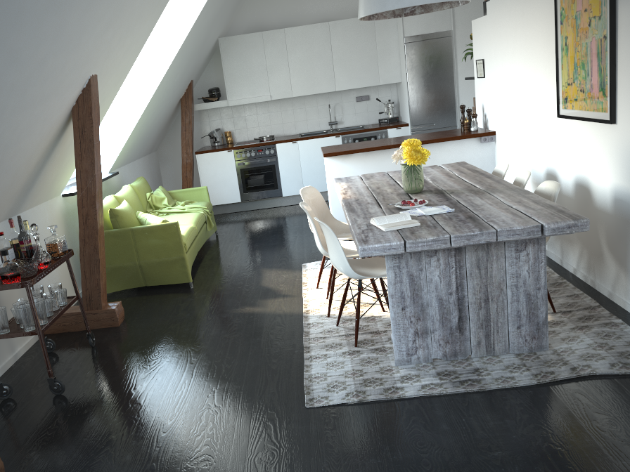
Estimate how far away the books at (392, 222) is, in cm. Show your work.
Opposite edges: (369, 222), (420, 224)
Physical span: about 28.0 cm
Span in the image = sqrt((420 - 369)^2 + (224 - 222)^2) = 51 px
Focal length: about 620 px
Depth = focal length * physical span / span in the image = 620 * 28.0 / 51 = 340.4 cm
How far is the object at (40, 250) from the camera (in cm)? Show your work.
Opposite edges: (30, 225), (47, 266)
Physical span: about 28.1 cm
Span in the image = sqrt((47 - 30)^2 + (266 - 225)^2) = 44 px
Depth = focal length * physical span / span in the image = 620 * 28.1 / 44 = 396.0 cm
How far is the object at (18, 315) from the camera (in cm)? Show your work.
Opposite edges: (21, 300), (21, 328)
Physical span: about 16.8 cm
Span in the image = 328 - 300 = 28 px
Depth = focal length * physical span / span in the image = 620 * 16.8 / 28 = 372.0 cm
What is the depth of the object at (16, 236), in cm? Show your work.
Opposite edges: (12, 218), (17, 259)
Physical span: about 27.3 cm
Span in the image = sqrt((17 - 12)^2 + (259 - 218)^2) = 41 px
Depth = focal length * physical span / span in the image = 620 * 27.3 / 41 = 412.8 cm
